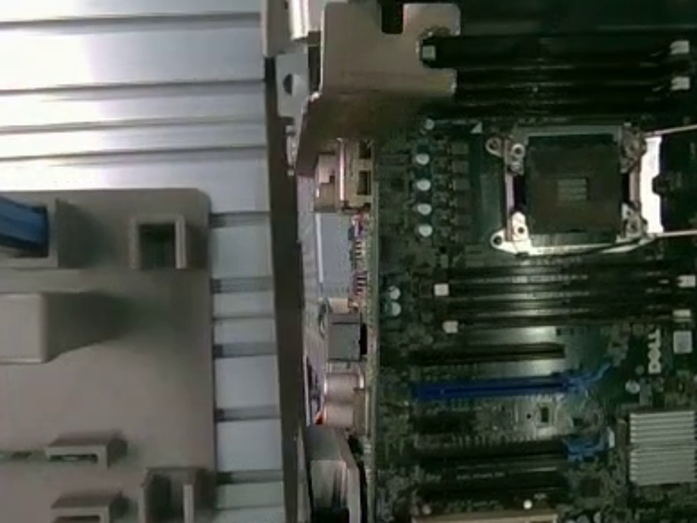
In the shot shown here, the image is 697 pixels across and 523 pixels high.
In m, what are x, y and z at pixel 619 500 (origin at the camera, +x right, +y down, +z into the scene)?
(0.167, 0.147, 0.430)

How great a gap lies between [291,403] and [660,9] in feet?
0.995

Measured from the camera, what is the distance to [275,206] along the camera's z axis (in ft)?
1.374

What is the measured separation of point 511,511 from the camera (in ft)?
1.381

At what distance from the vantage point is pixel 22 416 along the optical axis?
407 millimetres

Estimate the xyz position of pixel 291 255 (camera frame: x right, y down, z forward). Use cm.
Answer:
(-3.4, -0.3, 41.7)

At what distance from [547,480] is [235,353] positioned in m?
0.206

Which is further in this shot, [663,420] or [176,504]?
[663,420]

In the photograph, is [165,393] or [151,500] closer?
[151,500]

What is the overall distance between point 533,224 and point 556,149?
46 mm

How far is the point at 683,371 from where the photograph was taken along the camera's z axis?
0.439 metres

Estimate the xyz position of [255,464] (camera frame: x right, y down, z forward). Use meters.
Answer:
(-0.058, 0.126, 0.425)

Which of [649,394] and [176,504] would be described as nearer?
[176,504]

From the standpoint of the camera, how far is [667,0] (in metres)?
0.401

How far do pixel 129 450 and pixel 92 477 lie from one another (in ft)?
0.090

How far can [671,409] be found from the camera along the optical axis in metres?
0.434

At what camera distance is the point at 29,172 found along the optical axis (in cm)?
42.1

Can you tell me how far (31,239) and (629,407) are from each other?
0.360 meters

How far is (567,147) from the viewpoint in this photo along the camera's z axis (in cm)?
43.4

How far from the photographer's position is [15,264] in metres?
0.384

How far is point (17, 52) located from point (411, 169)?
0.246 m
